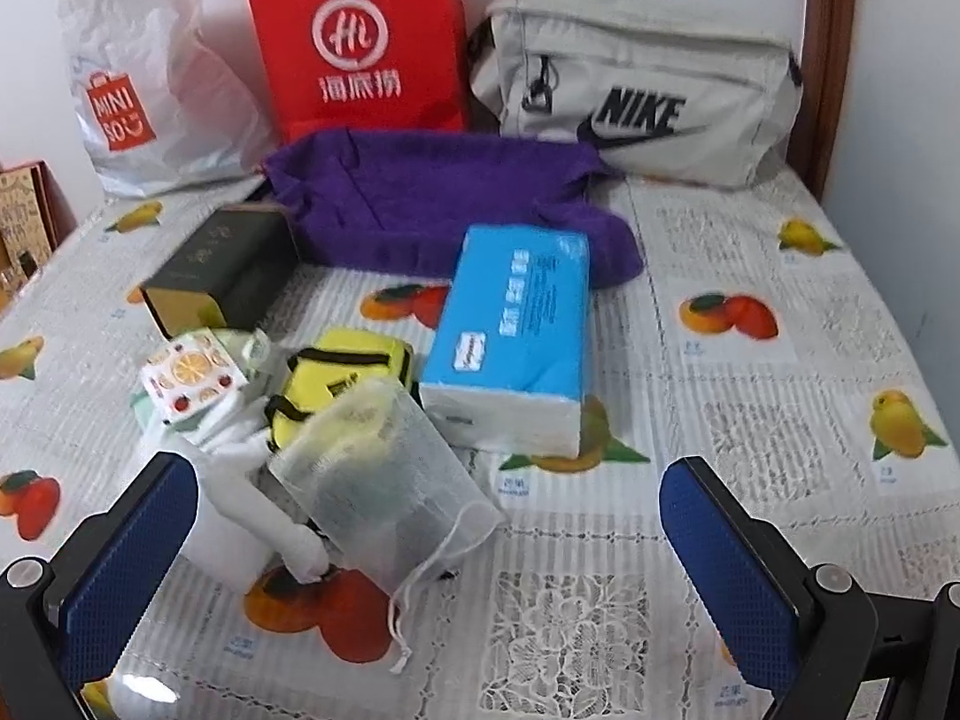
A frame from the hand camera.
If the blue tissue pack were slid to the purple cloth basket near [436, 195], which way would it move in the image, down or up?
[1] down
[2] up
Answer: [2] up
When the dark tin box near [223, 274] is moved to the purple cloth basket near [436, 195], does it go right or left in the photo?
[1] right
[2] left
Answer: [1] right
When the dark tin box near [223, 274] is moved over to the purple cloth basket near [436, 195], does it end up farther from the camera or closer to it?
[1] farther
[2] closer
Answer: [1] farther
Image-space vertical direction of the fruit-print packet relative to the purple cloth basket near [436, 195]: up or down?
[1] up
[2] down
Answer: [2] down
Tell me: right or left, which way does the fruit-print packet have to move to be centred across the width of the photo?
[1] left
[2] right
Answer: [2] right
